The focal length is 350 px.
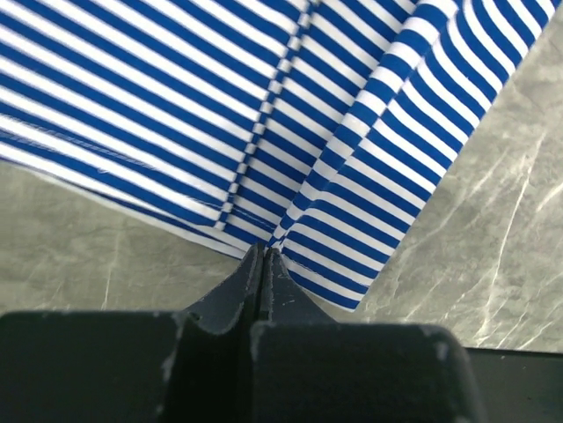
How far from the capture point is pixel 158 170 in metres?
0.158

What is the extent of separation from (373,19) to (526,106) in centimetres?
10.3

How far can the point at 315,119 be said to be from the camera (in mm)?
164

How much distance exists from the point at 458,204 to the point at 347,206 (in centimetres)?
7.3

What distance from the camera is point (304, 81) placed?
0.158m

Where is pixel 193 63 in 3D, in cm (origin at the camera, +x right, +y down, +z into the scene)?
(-3.7, -6.4, 14.6)

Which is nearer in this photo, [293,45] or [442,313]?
[293,45]

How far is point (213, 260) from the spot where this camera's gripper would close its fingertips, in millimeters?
40

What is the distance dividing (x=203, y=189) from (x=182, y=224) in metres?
0.020

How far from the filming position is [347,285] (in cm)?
19.3

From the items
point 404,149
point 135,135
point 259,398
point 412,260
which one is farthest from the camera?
point 412,260

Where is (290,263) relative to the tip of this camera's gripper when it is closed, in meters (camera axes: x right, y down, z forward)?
(0.012, 0.009, 0.035)

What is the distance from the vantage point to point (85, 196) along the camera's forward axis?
0.504 ft

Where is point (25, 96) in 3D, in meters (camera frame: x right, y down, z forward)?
(-0.103, -0.047, 0.137)

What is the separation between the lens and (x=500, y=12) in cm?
16.1

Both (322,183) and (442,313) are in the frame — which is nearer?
(322,183)

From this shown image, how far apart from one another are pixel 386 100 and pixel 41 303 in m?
0.190

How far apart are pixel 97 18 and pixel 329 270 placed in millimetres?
156

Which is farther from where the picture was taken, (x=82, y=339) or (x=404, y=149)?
(x=404, y=149)

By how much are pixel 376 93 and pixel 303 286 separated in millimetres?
105

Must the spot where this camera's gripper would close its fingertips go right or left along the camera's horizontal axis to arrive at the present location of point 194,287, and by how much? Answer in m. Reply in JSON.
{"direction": "left", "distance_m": 0.039}

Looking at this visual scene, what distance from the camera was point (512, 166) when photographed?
19.9cm

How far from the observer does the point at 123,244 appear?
0.164 metres

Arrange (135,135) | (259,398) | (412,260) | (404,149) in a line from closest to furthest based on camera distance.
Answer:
(259,398), (135,135), (404,149), (412,260)

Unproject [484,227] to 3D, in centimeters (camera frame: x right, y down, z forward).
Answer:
(12.5, 0.9, 20.9)

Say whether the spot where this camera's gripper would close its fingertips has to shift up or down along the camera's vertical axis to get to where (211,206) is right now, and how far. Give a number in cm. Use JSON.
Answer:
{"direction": "up", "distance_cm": 2.1}

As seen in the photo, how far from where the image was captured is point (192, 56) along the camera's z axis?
14.5 cm
